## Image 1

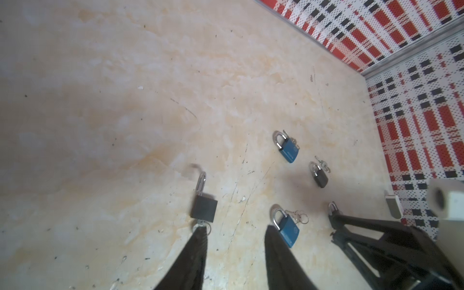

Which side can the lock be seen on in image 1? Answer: right
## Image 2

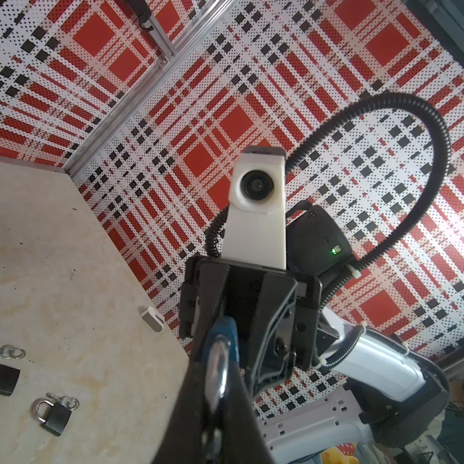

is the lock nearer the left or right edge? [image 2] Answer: left
